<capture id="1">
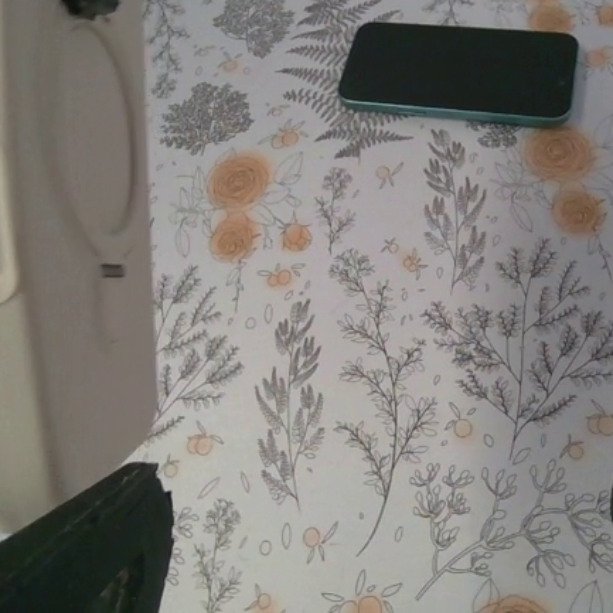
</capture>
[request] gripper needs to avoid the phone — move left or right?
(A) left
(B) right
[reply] (A)
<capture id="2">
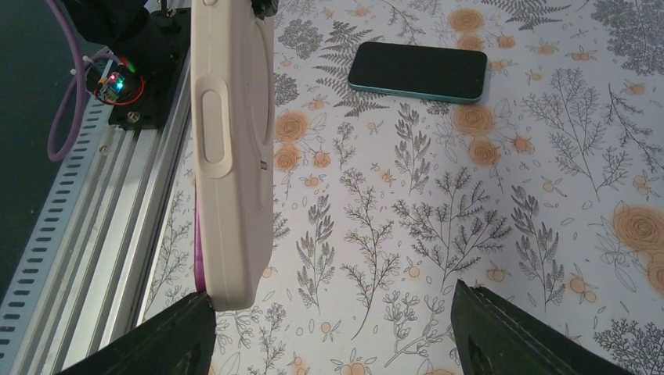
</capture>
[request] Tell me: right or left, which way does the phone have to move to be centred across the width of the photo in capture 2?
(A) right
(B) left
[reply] (B)
